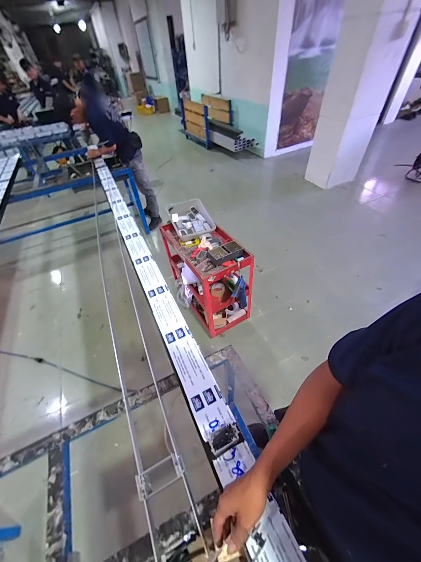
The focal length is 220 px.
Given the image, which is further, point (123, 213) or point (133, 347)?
point (133, 347)

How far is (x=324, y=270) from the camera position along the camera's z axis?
83.71 inches

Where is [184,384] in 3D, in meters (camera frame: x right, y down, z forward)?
(-0.082, 0.328, 0.703)

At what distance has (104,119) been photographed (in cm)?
191.2

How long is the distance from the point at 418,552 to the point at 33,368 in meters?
2.147

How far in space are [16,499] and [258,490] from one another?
156.8 cm

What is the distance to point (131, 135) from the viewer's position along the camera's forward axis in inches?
81.82

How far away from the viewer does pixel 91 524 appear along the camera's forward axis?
3.214ft

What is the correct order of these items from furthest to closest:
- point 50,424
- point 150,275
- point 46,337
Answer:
point 46,337 > point 50,424 > point 150,275

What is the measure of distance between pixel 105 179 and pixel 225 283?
129.8 centimetres

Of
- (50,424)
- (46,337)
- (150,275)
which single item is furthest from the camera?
(46,337)

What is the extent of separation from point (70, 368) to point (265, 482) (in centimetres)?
165.5

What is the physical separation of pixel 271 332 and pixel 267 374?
311 mm

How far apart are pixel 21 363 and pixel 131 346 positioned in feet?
2.782

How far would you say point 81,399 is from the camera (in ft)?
5.048

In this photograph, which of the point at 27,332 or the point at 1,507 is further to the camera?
the point at 27,332

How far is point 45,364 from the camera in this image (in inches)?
65.22

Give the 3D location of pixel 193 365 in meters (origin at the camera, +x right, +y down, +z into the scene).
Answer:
(-0.058, 0.286, 0.747)

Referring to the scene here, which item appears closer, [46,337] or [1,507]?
[1,507]

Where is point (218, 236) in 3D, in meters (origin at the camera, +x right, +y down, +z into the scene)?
(0.057, -0.302, 1.549)

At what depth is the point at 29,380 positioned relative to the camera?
5.327 feet

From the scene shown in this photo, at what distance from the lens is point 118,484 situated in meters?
1.124

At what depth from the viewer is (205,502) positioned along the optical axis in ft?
1.827
